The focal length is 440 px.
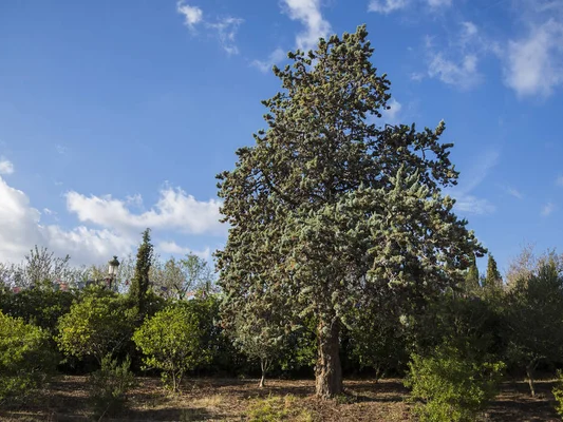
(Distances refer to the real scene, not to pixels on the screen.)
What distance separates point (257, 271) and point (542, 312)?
25.2 ft

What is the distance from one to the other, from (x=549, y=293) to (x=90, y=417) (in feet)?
38.9

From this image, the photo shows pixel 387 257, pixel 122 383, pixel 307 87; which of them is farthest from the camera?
pixel 307 87

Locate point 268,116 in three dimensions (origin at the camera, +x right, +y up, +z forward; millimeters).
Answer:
(-356, 2661, 12334)

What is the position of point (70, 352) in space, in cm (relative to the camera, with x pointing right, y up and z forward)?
(-700, -471, 1449)

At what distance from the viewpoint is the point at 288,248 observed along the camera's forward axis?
9.99m

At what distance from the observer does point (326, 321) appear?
10421 millimetres

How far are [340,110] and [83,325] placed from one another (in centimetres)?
978

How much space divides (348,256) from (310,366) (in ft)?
24.0

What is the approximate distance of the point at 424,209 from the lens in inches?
338

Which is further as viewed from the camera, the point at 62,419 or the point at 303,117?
the point at 303,117

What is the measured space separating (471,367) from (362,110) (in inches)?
272

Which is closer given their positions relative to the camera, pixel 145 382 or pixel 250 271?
pixel 250 271

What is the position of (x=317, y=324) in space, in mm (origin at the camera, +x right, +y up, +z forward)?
(1052, -3324, 12843)

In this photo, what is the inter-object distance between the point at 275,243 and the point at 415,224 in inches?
133

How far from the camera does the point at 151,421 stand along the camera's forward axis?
31.9 feet

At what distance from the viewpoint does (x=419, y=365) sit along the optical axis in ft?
32.4

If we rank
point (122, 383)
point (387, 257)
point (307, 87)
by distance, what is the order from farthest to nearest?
1. point (307, 87)
2. point (122, 383)
3. point (387, 257)

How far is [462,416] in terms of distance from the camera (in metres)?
8.93

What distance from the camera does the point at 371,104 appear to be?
12007mm

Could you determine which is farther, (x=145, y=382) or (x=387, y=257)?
(x=145, y=382)

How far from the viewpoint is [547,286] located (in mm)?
11942

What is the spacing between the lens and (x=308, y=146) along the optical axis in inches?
438
